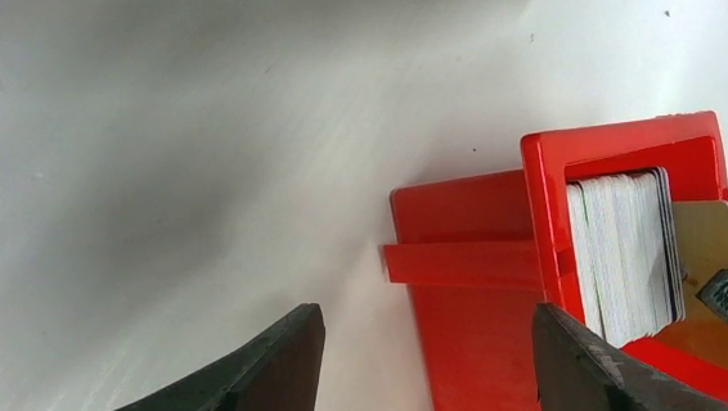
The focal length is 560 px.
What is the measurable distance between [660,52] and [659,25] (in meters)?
0.017

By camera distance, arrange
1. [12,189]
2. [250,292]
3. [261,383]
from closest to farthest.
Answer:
[261,383], [12,189], [250,292]

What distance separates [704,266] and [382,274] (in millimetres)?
111

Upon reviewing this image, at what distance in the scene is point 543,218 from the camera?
136 mm

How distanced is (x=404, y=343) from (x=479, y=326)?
0.040m

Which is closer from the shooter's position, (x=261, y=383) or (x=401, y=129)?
(x=261, y=383)

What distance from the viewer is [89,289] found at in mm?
152

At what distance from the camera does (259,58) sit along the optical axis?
18.4 cm

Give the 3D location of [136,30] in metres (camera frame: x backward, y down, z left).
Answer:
(-0.165, -0.048, 0.061)

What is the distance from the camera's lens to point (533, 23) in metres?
0.263

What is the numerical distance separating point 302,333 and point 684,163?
16.1 centimetres

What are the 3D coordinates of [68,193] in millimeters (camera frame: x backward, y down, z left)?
(-152, -3, 74)

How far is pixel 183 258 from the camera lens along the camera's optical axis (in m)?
0.166

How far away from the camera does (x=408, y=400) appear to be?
205 mm

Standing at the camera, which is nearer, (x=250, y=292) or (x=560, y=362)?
(x=560, y=362)

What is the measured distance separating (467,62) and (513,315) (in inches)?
4.75

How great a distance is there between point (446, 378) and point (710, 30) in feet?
1.114

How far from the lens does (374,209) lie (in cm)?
20.4

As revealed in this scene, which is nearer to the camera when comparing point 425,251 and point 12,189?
point 12,189

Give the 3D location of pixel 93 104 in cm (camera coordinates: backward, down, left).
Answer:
(-15.7, -2.6, 7.0)

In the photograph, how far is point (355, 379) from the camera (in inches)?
7.63

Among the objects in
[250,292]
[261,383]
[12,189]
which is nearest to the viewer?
[261,383]

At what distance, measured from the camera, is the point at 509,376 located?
16.8 centimetres
